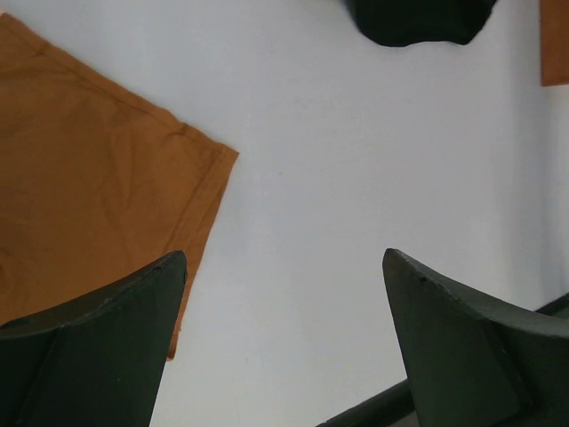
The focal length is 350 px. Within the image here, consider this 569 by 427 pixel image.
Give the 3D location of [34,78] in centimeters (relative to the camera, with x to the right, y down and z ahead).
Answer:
(-15.9, -8.6, 21.6)

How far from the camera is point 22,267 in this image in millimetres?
223

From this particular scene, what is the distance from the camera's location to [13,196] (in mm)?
217

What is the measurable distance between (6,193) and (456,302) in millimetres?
256

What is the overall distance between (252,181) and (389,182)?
0.144 meters

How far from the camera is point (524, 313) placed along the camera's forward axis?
0.082 meters

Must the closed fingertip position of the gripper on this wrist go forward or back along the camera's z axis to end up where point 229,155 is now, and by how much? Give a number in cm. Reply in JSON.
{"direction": "forward", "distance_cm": 12.3}

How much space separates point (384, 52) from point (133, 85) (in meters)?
0.229

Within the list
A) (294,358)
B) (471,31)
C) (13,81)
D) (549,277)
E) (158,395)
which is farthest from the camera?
(549,277)

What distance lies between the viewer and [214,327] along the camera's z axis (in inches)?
11.22

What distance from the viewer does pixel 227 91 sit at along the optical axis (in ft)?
0.889

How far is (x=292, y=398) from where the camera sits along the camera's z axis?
324 millimetres

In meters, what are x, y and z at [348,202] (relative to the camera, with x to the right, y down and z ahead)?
(0.058, -0.013, 0.329)

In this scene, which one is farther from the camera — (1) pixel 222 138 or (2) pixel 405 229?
(2) pixel 405 229

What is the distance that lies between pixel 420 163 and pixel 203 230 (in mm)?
235

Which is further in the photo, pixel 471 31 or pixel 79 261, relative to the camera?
pixel 471 31

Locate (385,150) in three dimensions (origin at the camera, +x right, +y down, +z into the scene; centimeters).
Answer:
(9.6, -6.5, 34.2)

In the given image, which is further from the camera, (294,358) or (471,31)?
(471,31)

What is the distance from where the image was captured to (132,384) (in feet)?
0.319

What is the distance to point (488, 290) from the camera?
1.412 feet

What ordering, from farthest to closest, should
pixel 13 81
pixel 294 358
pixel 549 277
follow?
pixel 549 277 > pixel 294 358 > pixel 13 81

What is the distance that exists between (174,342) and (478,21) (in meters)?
0.432

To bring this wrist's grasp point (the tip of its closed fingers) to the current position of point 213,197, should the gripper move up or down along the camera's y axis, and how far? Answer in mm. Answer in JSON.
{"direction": "up", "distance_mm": 32}

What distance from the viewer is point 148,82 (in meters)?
0.247

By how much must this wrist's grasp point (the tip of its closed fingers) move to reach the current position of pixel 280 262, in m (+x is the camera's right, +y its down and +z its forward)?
(-0.004, 0.023, 0.156)

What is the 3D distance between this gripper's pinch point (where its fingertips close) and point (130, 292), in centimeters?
6.7

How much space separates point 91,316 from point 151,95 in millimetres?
208
